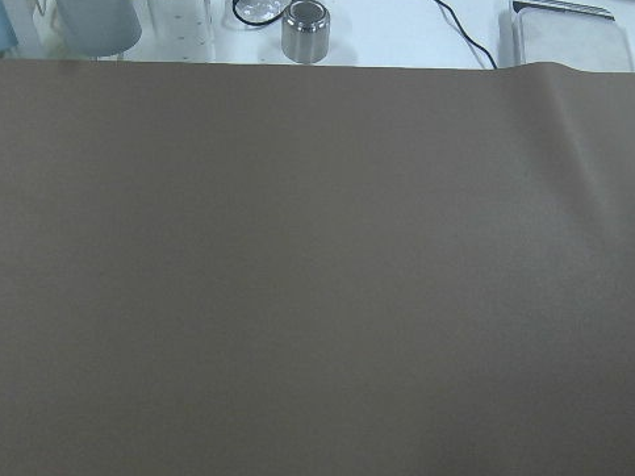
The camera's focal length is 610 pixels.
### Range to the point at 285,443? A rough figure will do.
About 39 centimetres.

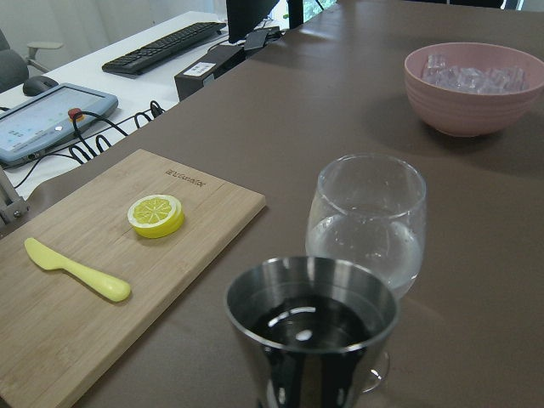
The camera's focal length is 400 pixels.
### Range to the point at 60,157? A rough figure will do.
About 83 centimetres.

